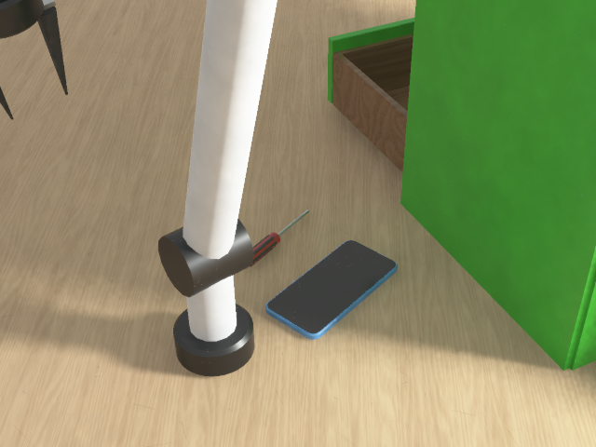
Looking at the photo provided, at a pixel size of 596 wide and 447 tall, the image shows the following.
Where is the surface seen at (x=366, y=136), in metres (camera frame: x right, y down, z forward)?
(0.090, -0.114, 1.143)

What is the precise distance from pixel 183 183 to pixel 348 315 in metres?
0.307

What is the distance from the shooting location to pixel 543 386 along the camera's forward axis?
827 millimetres

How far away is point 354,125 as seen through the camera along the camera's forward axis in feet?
3.830

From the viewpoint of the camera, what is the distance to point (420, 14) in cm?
89.4

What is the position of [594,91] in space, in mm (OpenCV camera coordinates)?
(235, -104, 693)

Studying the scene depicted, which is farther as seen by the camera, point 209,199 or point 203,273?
point 203,273

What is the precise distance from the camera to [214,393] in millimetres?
824

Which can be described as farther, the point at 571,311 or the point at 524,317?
the point at 524,317

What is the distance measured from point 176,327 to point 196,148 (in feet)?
0.794

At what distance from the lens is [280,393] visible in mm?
823

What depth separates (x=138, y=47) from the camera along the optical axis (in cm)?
138.7

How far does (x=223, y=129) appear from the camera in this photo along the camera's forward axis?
2.090 feet

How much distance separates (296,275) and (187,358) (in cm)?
17.7

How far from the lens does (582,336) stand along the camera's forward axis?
0.814 meters

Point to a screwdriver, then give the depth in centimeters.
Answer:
(272, 240), 98.1 centimeters

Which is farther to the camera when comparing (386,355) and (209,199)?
(386,355)

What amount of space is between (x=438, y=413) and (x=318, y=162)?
0.424m
